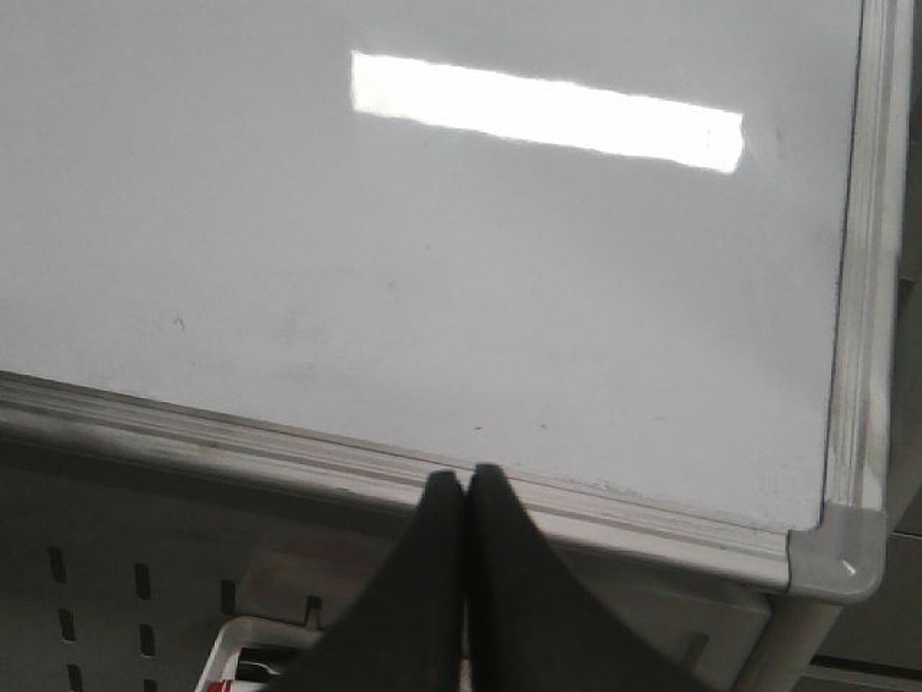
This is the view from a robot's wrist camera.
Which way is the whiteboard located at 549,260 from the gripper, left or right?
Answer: Right.
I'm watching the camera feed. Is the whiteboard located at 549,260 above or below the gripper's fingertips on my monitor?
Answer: Above.
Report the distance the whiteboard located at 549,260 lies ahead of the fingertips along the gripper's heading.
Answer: Roughly 146 mm.
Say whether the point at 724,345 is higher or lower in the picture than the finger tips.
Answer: Higher.
